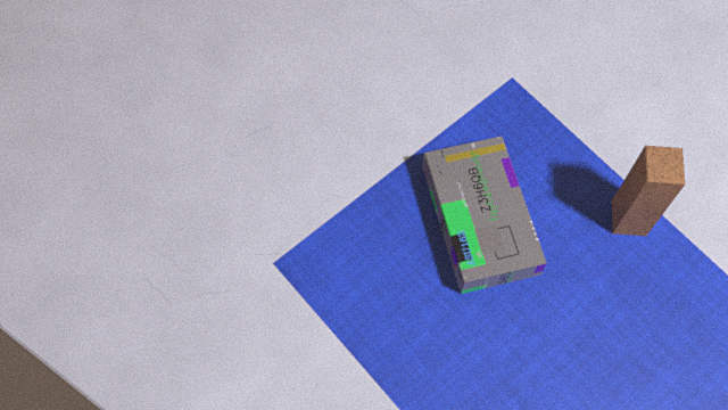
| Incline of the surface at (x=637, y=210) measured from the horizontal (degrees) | 90 |
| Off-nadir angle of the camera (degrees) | 25 |
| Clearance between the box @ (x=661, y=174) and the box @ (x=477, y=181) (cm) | 6.5 |
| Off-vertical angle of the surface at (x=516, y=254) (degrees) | 90 |
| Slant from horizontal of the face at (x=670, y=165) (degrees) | 0 |
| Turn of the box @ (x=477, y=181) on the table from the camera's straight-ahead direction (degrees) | 14 |
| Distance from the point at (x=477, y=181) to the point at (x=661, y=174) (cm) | 13.7 |
